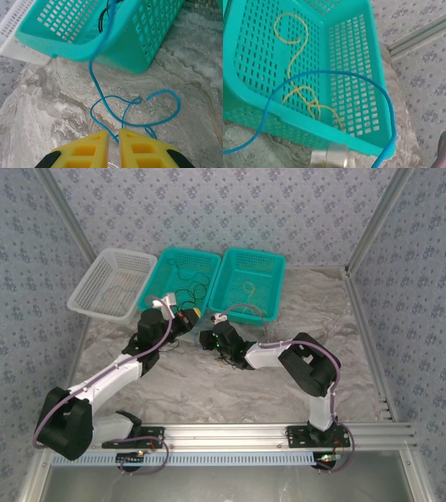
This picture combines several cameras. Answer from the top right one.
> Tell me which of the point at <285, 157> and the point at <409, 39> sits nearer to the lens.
The point at <285, 157>.
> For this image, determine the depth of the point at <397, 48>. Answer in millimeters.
880 mm.
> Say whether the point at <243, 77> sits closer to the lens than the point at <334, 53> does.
Yes.
